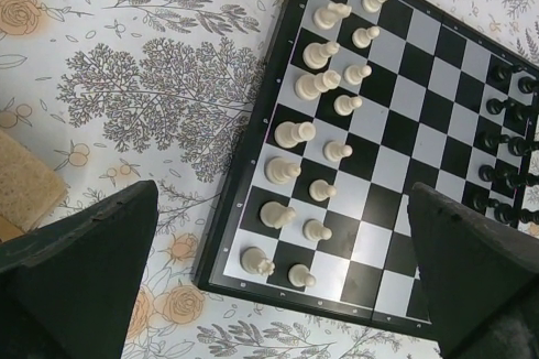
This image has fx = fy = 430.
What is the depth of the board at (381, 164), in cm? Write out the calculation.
Real size ≈ 27.7 cm
Edges: (331, 318), (434, 7)
Size in the image = √((434 - 331)² + (318 - 7)²) = 328 px
Depth = focal length × real size / size in the image = 430 × 27.7 / 328 = 36.3 cm
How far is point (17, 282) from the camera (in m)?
0.078
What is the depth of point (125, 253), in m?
0.125
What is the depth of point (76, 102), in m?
0.279
